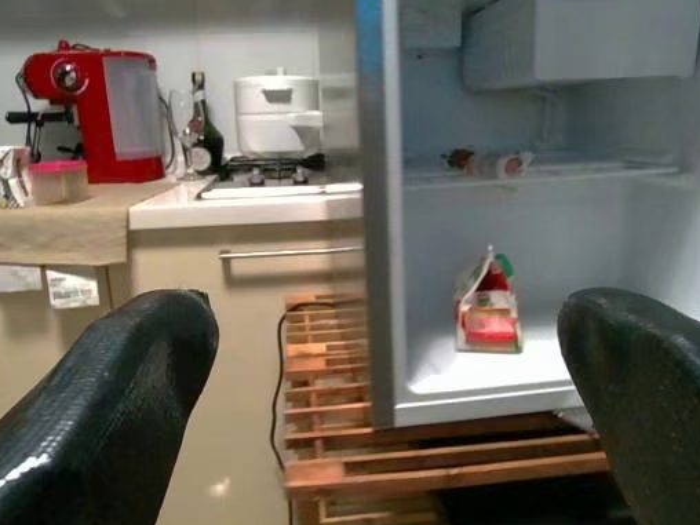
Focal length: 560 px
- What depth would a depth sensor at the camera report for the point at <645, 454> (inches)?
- about 3.0 inches
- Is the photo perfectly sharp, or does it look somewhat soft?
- It looks somewhat soft and grainy, with fine details blurred.
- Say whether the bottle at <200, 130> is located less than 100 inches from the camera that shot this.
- yes
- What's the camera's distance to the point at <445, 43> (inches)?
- about 28.9 inches
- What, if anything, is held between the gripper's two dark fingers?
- Nothing is held; the fingers are open and apart.
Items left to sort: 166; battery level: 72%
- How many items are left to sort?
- There are 166 items left to sort.
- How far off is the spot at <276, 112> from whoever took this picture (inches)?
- about 44.8 inches
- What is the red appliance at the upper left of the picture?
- A coffee machine
